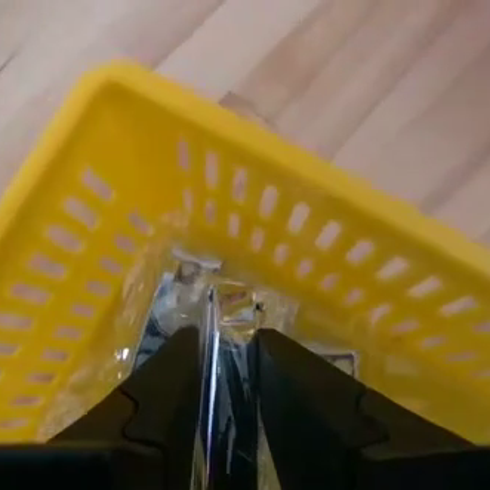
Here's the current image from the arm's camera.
Input: What is the yellow bin @ x=154, y=175's position relative to the fingertips, in the tool frame? In mm, please. Answer in a sentence.
Output: In the tool frame, the yellow bin @ x=154, y=175 is offset from the fingertips by 17 mm to the left, 38 mm up and 16 mm forward.
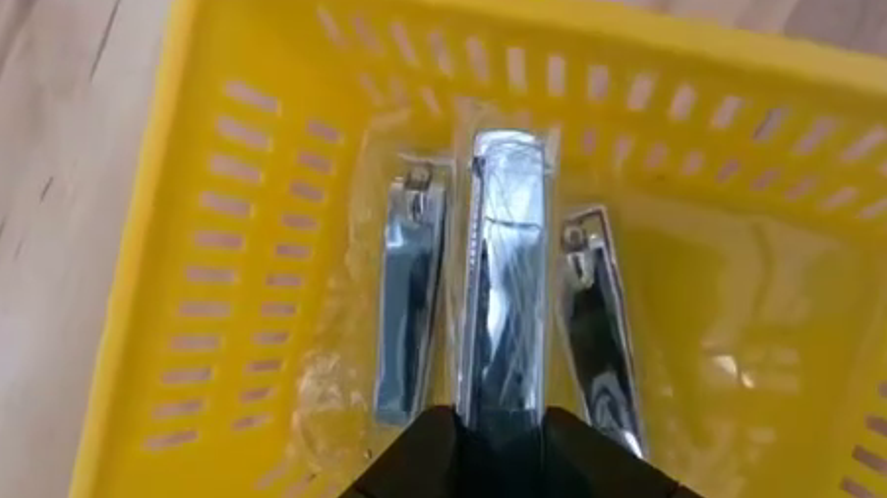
Input: What is the yellow bin @ x=825, y=184's position relative to the fingertips, in the tool frame? In mm, please. Answer in a sentence.
Output: In the tool frame, the yellow bin @ x=825, y=184 is offset from the fingertips by 58 mm to the right, 42 mm up and 18 mm forward.
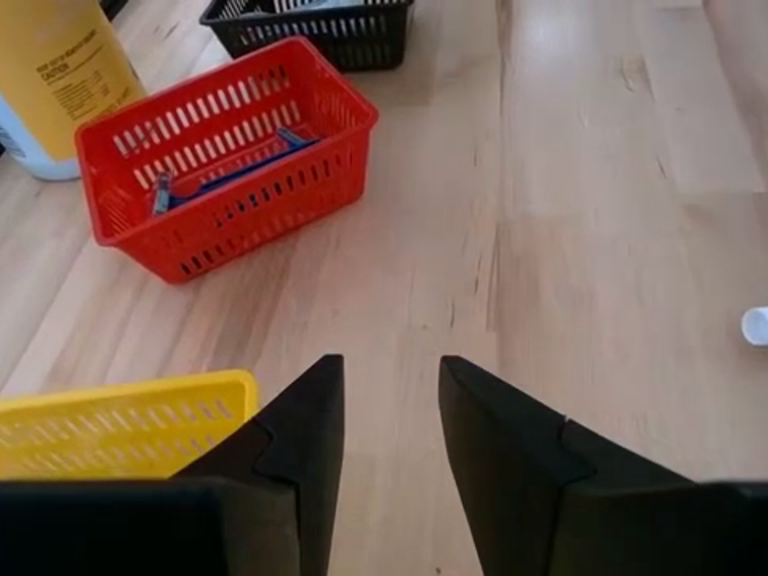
Input: What is the small yellow bin @ x=130, y=431's position relative to the fingertips, in the tool frame? In mm, please. Answer in a sentence.
Output: In the tool frame, the small yellow bin @ x=130, y=431 is offset from the fingertips by 96 mm to the left, 66 mm down and 77 mm forward.
